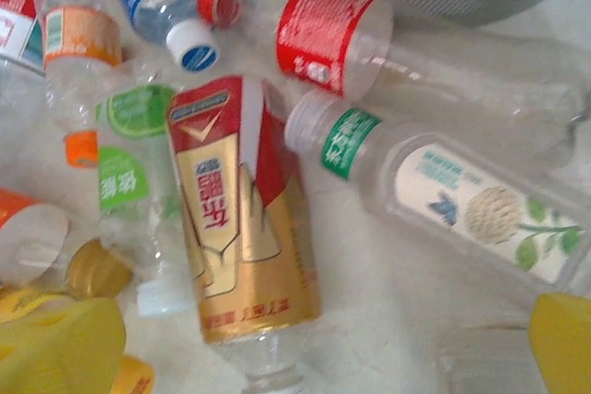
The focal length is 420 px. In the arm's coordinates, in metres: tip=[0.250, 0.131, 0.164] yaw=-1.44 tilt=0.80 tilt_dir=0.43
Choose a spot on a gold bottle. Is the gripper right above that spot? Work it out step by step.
Gold bottle: pixel (244, 223)
Where the gripper would land: (403, 299)
Error right in the picture ≈ -0.068 m
Error up in the picture ≈ 0.038 m
Picture right, in the arm's axes = (cos(yaw), sin(yaw)) = (cos(-1.44), sin(-1.44)) = (0.130, -0.991)
Picture up, in the arm's axes = (-sin(yaw), cos(yaw)) = (0.991, 0.130)
Move = error right × picture right + error up × picture up = -0.068 × (0.130, -0.991) + 0.038 × (0.991, 0.130) = (0.029, 0.072) m
Target = tip + move = (0.250, 0.131) + (0.029, 0.072) = (0.279, 0.203) m
Distance to move = √(0.029² + 0.072²) = 0.078 m
Lined up (within 0.02 m)? 0.078 ≥ 0.02, so no
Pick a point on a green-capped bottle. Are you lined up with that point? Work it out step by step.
Green-capped bottle: pixel (460, 191)
Where the gripper would land: (403, 299)
Error right in the picture ≈ 0.034 m
Error up in the picture ≈ 0.046 m
Picture right, in the arm's axes = (cos(yaw), sin(yaw)) = (cos(-1.44), sin(-1.44)) = (0.130, -0.991)
Picture up, in the arm's axes = (-sin(yaw), cos(yaw)) = (0.991, 0.130)
Move = error right × picture right + error up × picture up = 0.034 × (0.130, -0.991) + 0.046 × (0.991, 0.130) = (0.050, -0.028) m
Target = tip + move = (0.250, 0.131) + (0.050, -0.028) = (0.300, 0.103) m
Distance to move = √(0.050² + (-0.028)²) = 0.057 m
Lined up (within 0.02 m)? 0.057 ≥ 0.02, so no
